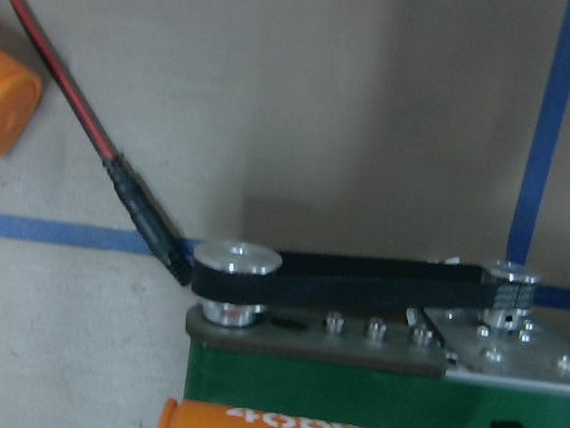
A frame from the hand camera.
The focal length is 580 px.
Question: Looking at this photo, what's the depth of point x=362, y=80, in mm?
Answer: 230

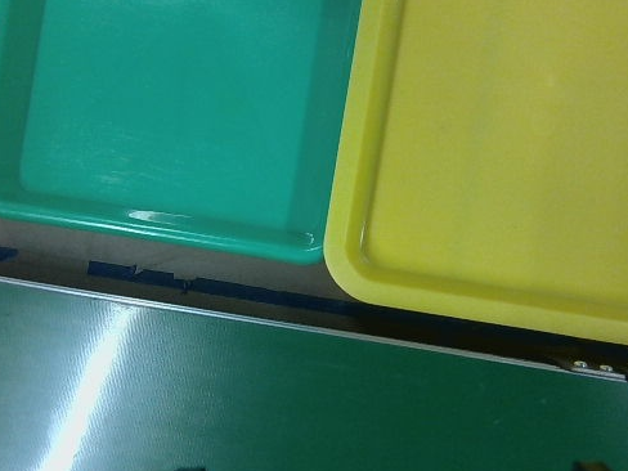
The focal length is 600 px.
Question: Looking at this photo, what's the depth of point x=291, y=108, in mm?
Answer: 409

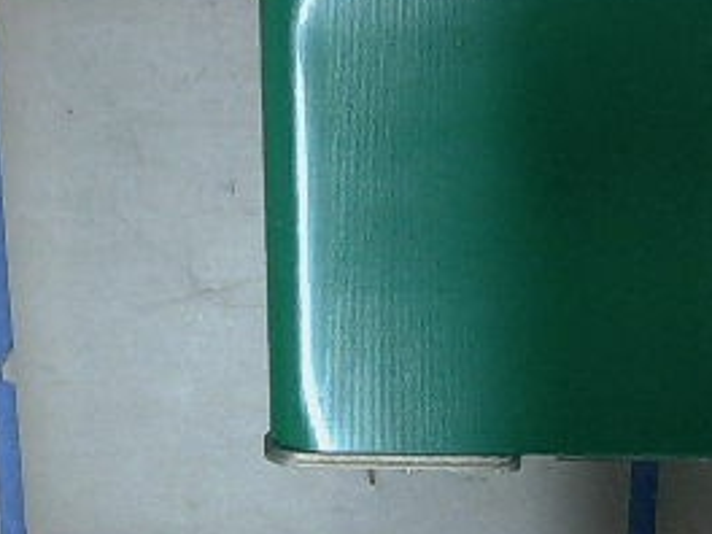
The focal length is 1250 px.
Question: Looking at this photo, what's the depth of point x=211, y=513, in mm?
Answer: 480

